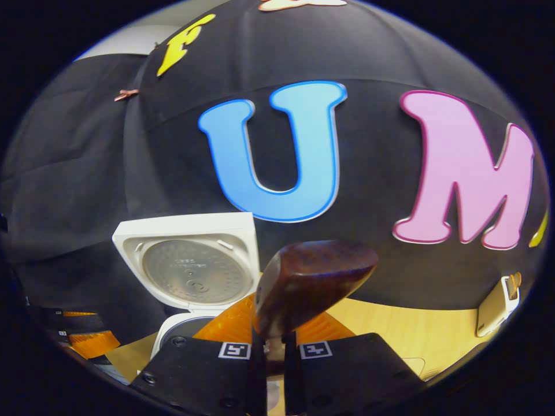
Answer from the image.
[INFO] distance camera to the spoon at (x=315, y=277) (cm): 5
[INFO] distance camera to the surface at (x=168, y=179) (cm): 50
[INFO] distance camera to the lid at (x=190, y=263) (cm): 25
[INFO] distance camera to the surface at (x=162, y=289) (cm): 27
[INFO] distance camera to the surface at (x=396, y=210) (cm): 27
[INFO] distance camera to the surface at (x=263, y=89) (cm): 27
